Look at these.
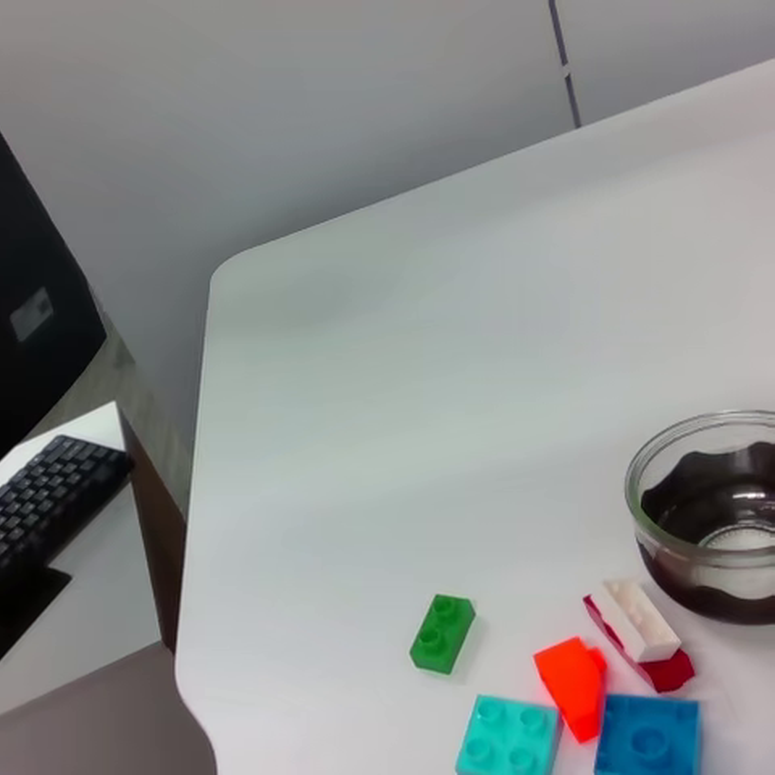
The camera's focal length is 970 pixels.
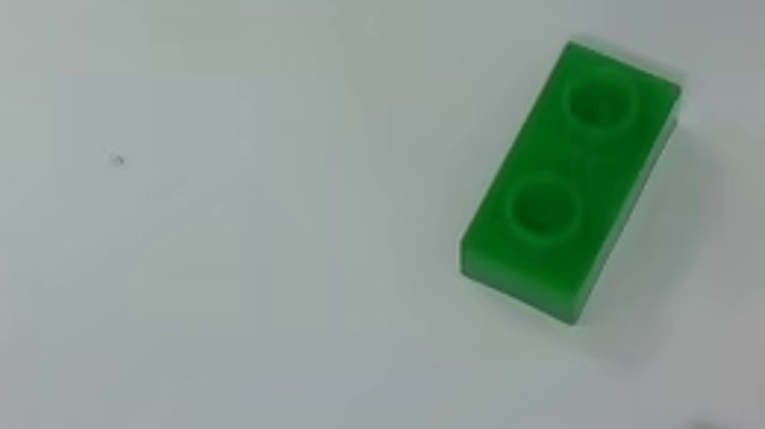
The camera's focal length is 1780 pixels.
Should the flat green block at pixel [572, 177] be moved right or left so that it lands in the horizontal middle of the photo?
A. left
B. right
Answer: A
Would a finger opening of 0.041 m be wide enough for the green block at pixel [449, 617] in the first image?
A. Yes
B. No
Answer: A
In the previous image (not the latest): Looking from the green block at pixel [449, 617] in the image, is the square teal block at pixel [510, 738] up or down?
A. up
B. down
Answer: B
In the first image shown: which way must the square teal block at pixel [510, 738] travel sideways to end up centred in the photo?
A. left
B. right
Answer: A
